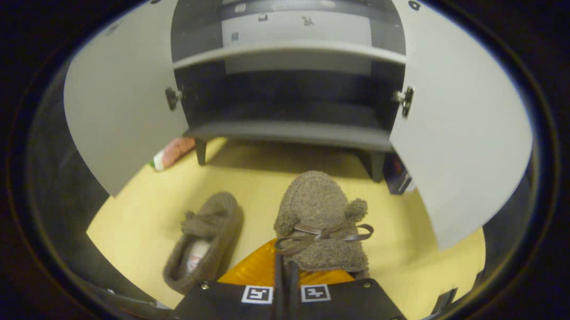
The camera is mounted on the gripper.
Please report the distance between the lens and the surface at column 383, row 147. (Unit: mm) I'd say 275 millimeters.
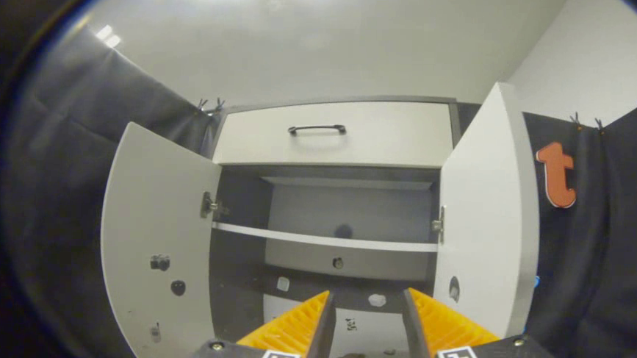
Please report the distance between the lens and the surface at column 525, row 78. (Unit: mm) I'd say 1111 millimeters.
